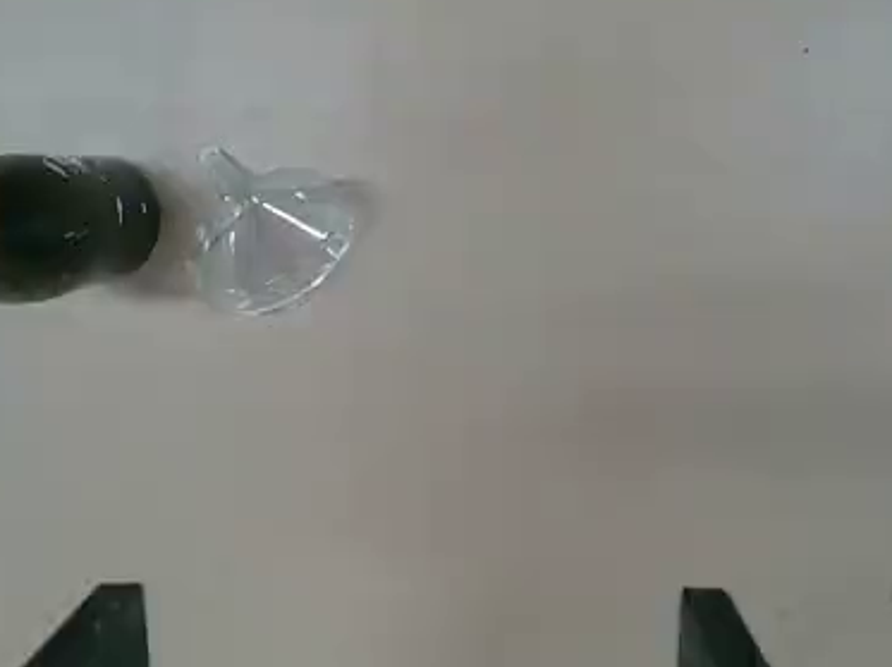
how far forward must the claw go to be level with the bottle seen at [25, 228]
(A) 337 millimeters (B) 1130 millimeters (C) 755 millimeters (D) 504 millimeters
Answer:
A
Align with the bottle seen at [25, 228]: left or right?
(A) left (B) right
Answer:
A
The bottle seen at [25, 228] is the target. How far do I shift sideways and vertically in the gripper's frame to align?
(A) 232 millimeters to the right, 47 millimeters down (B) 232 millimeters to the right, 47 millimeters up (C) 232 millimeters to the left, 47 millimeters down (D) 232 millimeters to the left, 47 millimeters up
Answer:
D
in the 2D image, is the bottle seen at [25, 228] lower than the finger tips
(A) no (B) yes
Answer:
A
